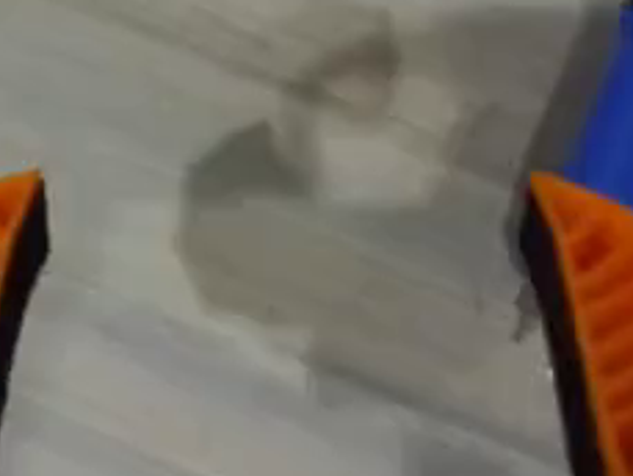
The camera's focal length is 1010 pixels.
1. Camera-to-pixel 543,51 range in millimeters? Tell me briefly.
358 millimetres or so.
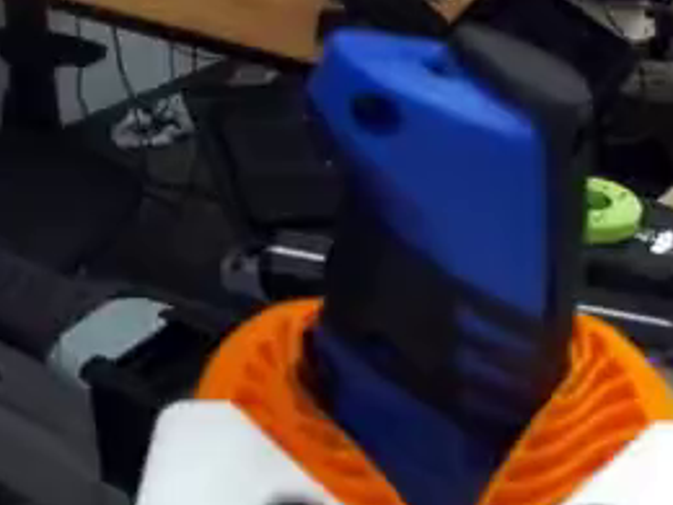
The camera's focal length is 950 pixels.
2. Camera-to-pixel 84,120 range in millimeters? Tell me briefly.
2506 millimetres or so.
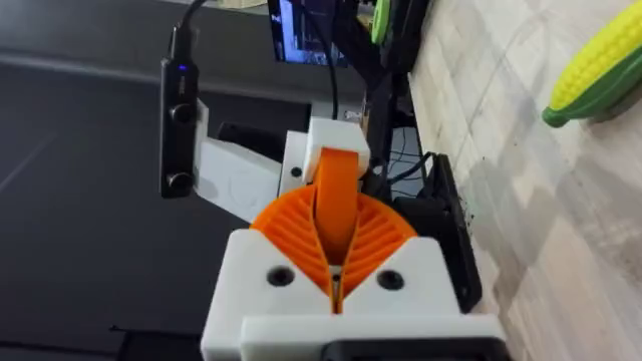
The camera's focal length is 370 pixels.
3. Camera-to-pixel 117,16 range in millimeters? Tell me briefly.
2958 millimetres or so.
